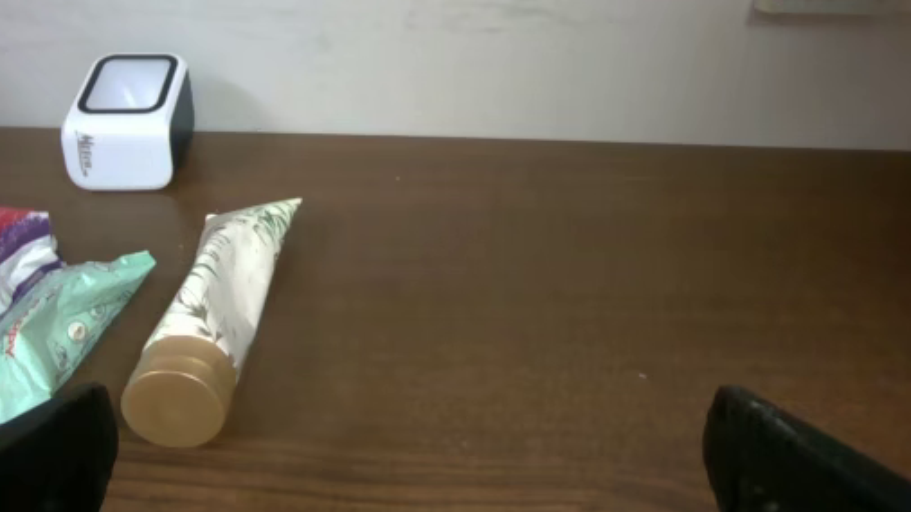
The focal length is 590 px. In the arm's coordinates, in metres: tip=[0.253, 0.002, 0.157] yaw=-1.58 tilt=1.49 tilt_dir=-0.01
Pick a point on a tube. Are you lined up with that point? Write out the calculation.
Tube: at (179, 392)
Going straight down, the gripper lands: below the image
Error right in the image: about -0.102 m
Error up in the image: about 0.126 m
Image right, in the arm's axes = (cos(yaw), sin(yaw)) = (cos(-1.58), sin(-1.58)) = (-0.009, -1.000)
Image up, in the arm's axes = (-sin(yaw), cos(yaw)) = (1.000, -0.009)
Move = error right * image right + error up * image up = -0.102 * (-0.009, -1.000) + 0.126 * (1.000, -0.009) = (0.127, 0.101) m
New position = tip + move = (0.253, 0.002) + (0.127, 0.101) = (0.380, 0.103) m
Distance to move = sqrt(0.127^2 + 0.101^2) = 0.162 m
Lined up (within 0.02 m)? 0.162 >= 0.02, so no
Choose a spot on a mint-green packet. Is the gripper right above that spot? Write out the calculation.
Mint-green packet: at (22, 363)
Going straight down, the gripper lands: below the image
Error right in the image: about -0.183 m
Error up in the image: about 0.139 m
Image right, in the arm's axes = (cos(yaw), sin(yaw)) = (cos(-1.58), sin(-1.58)) = (-0.009, -1.000)
Image up, in the arm's axes = (-sin(yaw), cos(yaw)) = (1.000, -0.009)
Move = error right * image right + error up * image up = -0.183 * (-0.009, -1.000) + 0.139 * (1.000, -0.009) = (0.141, 0.182) m
New position = tip + move = (0.253, 0.002) + (0.141, 0.182) = (0.394, 0.184) m
Distance to move = sqrt(0.141^2 + 0.182^2) = 0.230 m
Lined up (within 0.02 m)? 0.230 >= 0.02, so no
